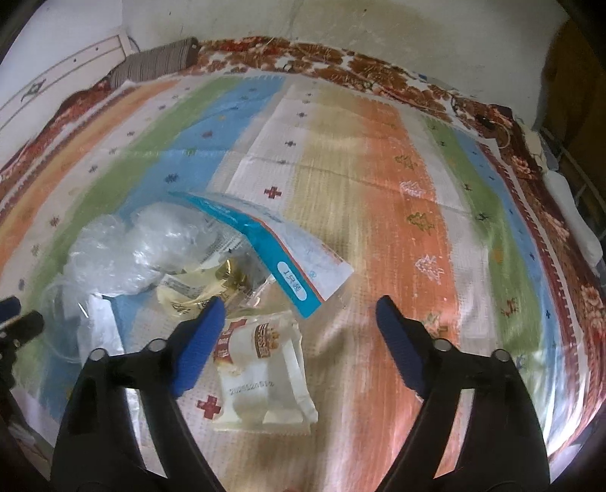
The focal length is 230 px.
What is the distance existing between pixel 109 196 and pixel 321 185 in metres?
0.30

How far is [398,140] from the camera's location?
401 millimetres

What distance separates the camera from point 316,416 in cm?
11.5

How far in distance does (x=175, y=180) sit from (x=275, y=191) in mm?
138

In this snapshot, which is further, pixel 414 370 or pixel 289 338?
pixel 289 338

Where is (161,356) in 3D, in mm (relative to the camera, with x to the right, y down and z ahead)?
(-49, 41, 63)

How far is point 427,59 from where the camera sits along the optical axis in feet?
1.99

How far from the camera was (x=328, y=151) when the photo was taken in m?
0.34

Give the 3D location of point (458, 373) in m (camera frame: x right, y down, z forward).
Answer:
(0.050, 0.043, 0.052)

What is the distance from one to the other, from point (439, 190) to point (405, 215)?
0.12 m

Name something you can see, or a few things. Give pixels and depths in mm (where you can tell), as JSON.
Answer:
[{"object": "cream snack packet", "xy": [261, 371], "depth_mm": 115}, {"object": "stained wall", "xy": [378, 34]}, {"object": "blue-and-white packet", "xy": [287, 265], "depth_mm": 159}]

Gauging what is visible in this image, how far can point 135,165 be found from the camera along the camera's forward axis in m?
0.29

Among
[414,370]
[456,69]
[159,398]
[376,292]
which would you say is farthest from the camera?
[456,69]

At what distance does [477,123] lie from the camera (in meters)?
0.58

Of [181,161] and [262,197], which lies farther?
[181,161]

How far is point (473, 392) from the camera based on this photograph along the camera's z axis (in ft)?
0.49

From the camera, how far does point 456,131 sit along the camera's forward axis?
0.54 m

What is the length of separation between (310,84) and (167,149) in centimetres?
41.6
